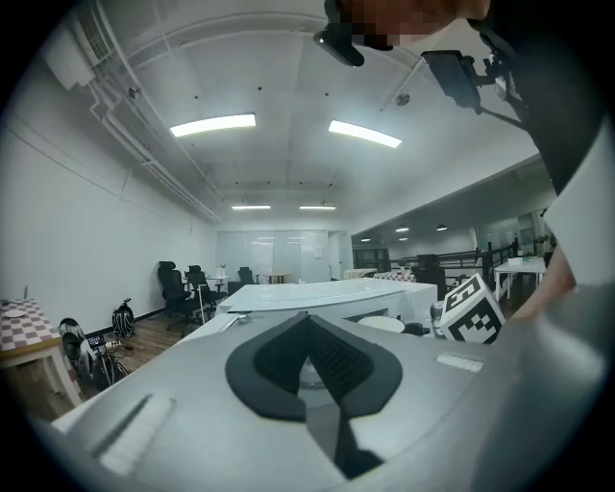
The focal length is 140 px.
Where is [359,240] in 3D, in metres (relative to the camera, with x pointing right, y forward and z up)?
(2.321, 6.230, 0.153)

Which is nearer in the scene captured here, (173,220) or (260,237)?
(173,220)

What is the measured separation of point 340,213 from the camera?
6329 mm

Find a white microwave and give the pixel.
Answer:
(317, 297)

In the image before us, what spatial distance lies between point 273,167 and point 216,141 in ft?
5.592

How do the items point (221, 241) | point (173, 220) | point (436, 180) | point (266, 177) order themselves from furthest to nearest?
point (221, 241) > point (266, 177) > point (173, 220) > point (436, 180)

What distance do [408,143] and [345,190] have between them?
3.013 m

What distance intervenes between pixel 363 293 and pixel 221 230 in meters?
6.253

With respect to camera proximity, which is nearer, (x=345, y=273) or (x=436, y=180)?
(x=436, y=180)

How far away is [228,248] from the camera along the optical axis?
5324 mm

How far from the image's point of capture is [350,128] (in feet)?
5.464

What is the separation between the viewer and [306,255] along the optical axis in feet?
19.134

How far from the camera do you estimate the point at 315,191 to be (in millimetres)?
5372

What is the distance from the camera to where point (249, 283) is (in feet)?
15.991

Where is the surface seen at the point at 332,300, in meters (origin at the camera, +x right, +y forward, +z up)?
(0.050, 0.273, -0.111)

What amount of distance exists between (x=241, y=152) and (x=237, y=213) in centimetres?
293.1

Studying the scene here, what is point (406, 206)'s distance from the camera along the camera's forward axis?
328.9 centimetres

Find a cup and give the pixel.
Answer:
(381, 324)

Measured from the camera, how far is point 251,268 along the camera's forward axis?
537.7 cm
